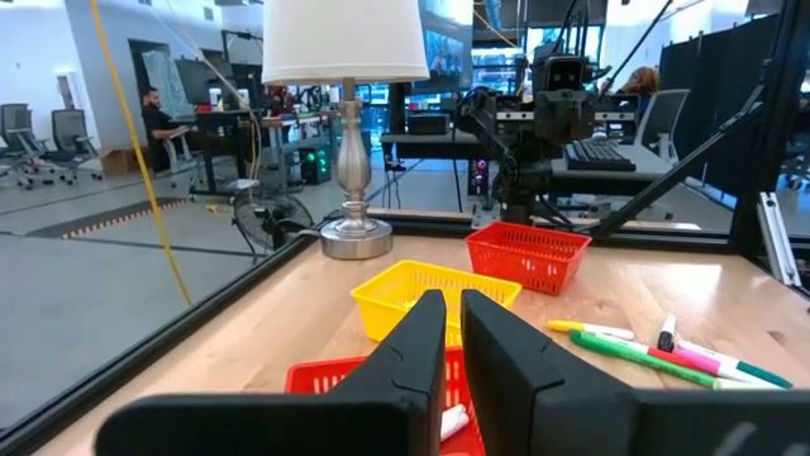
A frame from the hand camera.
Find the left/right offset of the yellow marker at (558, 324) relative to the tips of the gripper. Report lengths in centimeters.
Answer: right: 16
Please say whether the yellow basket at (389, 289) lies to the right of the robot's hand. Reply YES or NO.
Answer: NO
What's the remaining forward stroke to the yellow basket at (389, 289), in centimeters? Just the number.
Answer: 35
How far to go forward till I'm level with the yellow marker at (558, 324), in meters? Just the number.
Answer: 0.31
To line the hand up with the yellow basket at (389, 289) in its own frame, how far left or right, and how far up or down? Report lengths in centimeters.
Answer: left: 3, down: 18
